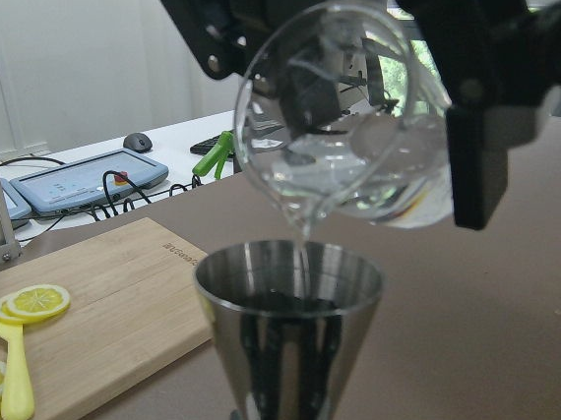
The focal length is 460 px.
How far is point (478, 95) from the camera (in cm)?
12.1
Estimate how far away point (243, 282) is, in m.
0.132
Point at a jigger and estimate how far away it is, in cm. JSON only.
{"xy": [288, 322], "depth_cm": 10.7}
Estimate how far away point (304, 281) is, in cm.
13.5
